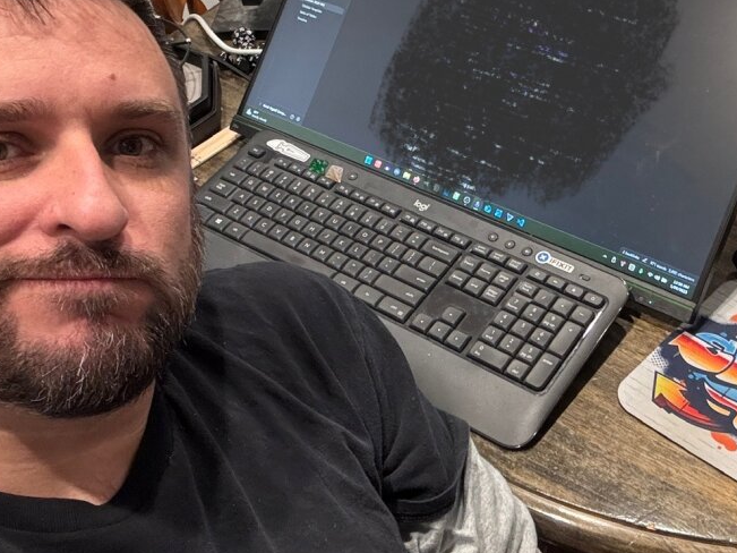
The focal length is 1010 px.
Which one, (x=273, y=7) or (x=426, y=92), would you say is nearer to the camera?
(x=426, y=92)

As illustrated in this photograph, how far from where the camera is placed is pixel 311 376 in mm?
895

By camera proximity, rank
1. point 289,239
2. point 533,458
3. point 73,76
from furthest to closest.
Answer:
1. point 289,239
2. point 533,458
3. point 73,76

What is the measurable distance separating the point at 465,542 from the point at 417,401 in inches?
5.1

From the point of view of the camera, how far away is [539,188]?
0.99m

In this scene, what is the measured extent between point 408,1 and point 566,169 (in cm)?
26

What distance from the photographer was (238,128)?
1210mm

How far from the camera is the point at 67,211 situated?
2.39ft

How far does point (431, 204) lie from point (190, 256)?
0.31 meters

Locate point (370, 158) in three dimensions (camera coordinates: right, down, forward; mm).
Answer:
(3, -129, 1089)

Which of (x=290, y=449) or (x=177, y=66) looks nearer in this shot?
(x=290, y=449)

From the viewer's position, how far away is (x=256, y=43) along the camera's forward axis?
4.56ft

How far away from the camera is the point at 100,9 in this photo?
807mm

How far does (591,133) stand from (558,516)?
14.0 inches

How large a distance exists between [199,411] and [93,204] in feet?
0.66

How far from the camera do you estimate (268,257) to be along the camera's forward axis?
1073 millimetres

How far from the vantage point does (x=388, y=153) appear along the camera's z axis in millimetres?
1077

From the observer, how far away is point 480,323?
0.95 metres

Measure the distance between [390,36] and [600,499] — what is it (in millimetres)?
525

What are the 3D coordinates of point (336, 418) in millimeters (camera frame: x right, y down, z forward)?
(-25, 119, 889)

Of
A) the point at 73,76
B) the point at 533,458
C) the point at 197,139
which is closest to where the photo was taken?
the point at 73,76

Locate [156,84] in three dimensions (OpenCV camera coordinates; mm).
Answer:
(-168, -154, 809)

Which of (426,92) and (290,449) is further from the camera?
(426,92)
